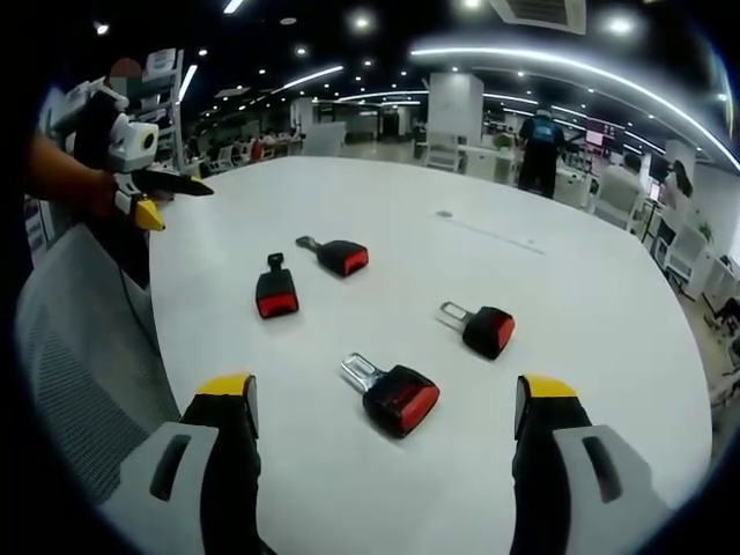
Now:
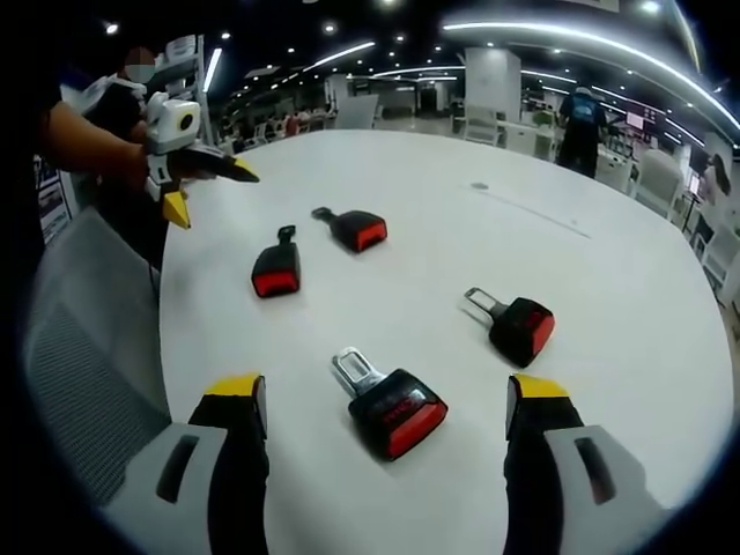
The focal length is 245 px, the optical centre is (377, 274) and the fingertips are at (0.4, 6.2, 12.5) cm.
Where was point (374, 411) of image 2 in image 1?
[384, 398]
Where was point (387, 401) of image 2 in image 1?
[394, 389]
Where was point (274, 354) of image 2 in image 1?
[285, 365]
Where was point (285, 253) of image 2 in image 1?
[281, 278]
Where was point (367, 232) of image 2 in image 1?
[351, 260]
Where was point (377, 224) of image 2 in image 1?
[360, 252]
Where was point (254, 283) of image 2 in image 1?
[258, 306]
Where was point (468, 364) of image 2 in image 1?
[448, 360]
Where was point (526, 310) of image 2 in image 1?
[491, 316]
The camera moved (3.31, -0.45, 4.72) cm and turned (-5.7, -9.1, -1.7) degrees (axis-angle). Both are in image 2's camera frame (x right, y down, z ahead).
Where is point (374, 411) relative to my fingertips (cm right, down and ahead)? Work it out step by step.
In image 1: (384, 398)
Lens distortion: large, but it has little effect on this depth
With the camera's turn undone = (384, 398) rotated by (5.7, 9.1, 1.7) degrees = (419, 371)
Shift in x = 419 - 374 = 45 px
Pixels from centre = 419 - 377 = 42 px
Depth = (focal length * move right - pixels from centre * move ahead) / shift = (245 * 3.31 - 42 * 4.72) / 45 = (810.95 - 198.24) / 45 = 612.71 / 45 = 13.6 cm
Right of the camera ~ -0.1 cm
Down from the camera ~ 8.5 cm
Offset = (right, down, depth) - fingertips = (-0.1, 8.5, 13.6) - (0.4, 6.2, 12.5) = (-0.5, 2.3, 1.1) cm
Between the fingers? no
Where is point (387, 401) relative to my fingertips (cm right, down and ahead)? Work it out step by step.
In image 1: (394, 389)
Lens distortion: small
With the camera's turn undone = (394, 389) rotated by (5.7, 9.1, 1.7) degrees = (429, 364)
Shift in x = 429 - 387 = 42 px
Pixels from centre = 429 - 377 = 52 px
Depth = (focal length * move right - pixels from centre * move ahead) / shift = (245 * 3.31 - 52 * 4.72) / 42 = (810.95 - 245.44) / 42 = 565.51 / 42 = 13.5 cm
Right of the camera ~ 0.6 cm
Down from the camera ~ 7.8 cm
Offset = (right, down, depth) - fingertips = (0.6, 7.8, 13.5) - (0.4, 6.2, 12.5) = (0.2, 1.6, 1.0) cm
Between the fingers? maybe
